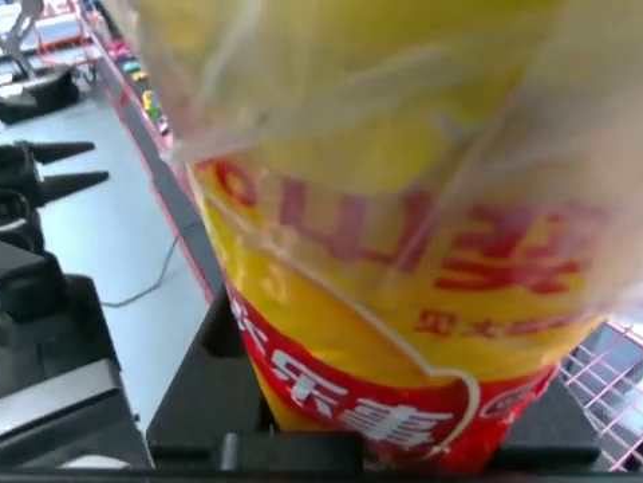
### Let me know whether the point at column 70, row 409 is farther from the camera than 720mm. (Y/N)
N

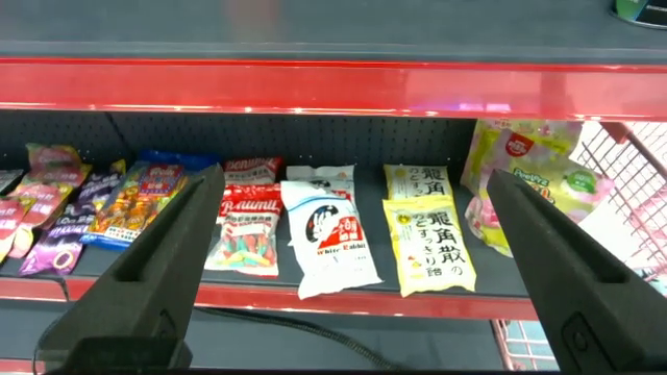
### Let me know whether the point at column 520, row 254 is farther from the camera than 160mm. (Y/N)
N

